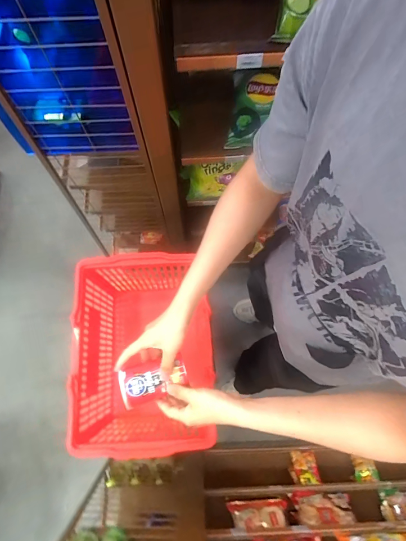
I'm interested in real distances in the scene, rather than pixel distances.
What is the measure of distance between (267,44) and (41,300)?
5.220 ft

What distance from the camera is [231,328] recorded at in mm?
1594

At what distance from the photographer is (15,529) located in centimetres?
149.1

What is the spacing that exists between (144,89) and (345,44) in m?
0.436

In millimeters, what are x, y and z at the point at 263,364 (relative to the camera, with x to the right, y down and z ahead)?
(207, 321, 1097)

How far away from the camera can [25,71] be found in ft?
1.580

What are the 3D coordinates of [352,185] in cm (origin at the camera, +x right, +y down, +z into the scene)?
(12.9, -7.3, 27.6)

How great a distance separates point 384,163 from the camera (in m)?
0.243

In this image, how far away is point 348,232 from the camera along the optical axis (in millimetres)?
308

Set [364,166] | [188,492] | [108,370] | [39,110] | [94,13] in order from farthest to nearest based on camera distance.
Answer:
[188,492]
[108,370]
[39,110]
[94,13]
[364,166]

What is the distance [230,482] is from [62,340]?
1044 millimetres

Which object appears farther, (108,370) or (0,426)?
(0,426)

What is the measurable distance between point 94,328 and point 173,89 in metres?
0.639

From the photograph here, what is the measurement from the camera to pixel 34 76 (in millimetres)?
492

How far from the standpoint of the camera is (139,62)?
0.536 meters

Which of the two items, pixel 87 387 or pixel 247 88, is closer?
pixel 87 387

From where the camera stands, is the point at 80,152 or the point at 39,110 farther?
the point at 80,152

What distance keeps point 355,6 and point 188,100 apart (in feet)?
2.261

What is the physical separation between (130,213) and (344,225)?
2.629ft

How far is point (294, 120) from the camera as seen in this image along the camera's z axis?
13.14 inches

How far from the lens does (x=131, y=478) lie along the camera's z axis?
1.073m

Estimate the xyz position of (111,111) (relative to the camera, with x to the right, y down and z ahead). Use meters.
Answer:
(-0.164, -0.285, 0.572)

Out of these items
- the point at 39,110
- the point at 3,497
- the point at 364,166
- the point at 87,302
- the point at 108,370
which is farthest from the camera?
the point at 3,497
